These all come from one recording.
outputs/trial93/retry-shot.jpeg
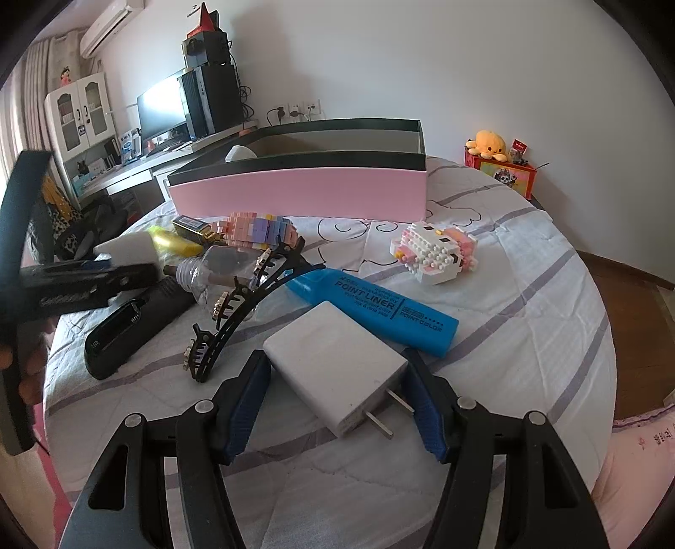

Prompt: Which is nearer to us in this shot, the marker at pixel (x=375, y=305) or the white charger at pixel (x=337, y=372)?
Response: The white charger

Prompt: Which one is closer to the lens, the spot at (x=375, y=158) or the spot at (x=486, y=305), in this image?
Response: The spot at (x=486, y=305)

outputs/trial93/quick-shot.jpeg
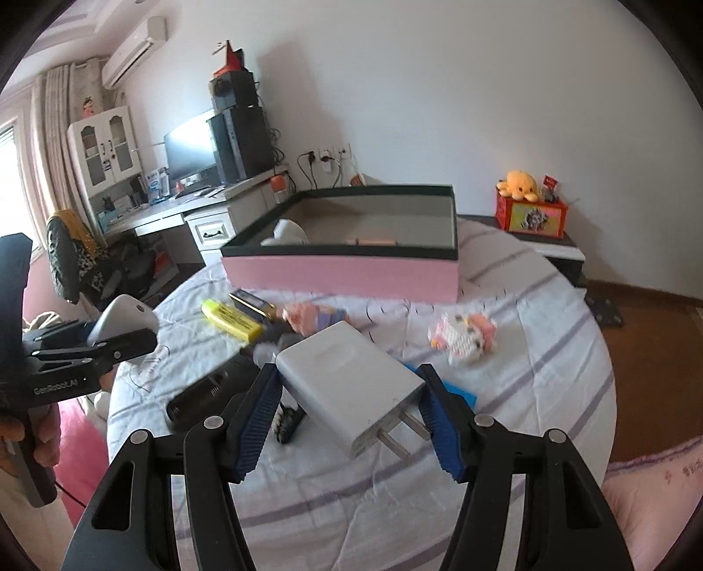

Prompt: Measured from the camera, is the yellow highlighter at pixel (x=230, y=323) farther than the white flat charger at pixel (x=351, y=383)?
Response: Yes

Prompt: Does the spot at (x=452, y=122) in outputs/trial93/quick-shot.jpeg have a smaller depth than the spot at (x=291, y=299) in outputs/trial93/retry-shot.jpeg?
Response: No

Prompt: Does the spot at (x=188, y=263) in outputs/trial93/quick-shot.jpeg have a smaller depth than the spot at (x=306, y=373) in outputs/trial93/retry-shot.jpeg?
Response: No

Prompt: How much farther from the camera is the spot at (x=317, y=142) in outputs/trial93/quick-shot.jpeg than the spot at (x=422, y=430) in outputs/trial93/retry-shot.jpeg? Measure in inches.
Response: 44.8 in

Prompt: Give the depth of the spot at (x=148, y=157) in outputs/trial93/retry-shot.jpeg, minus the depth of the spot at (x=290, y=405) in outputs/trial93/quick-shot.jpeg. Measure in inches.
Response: 37.3 in

